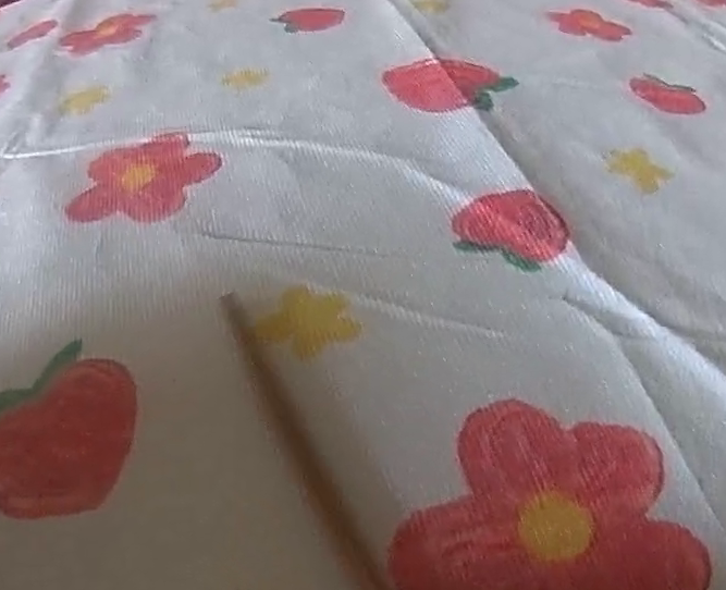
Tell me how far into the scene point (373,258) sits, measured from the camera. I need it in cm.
19.3

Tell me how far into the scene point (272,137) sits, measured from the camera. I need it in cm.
24.2

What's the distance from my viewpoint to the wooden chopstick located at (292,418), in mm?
156

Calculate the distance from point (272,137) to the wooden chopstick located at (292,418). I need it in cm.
12.4

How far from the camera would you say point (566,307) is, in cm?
17.8

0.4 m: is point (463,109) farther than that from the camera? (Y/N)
N

